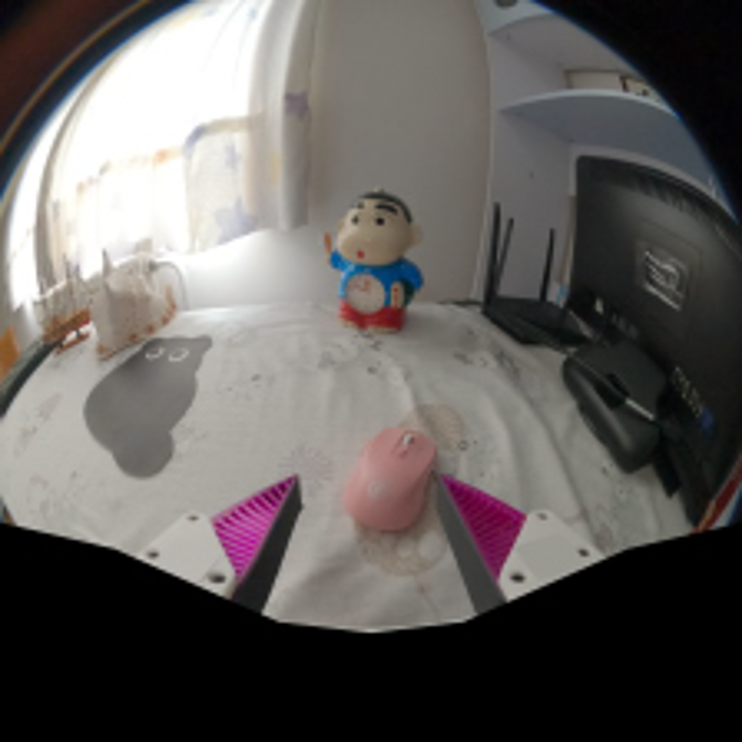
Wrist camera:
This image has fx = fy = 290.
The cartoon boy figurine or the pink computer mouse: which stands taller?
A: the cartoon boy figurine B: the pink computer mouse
A: the cartoon boy figurine

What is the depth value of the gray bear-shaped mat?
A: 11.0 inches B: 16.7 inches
A: 11.0 inches

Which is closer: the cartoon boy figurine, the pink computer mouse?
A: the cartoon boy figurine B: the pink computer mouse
B: the pink computer mouse

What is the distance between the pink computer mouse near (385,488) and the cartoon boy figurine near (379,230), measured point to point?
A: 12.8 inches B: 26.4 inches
A: 12.8 inches

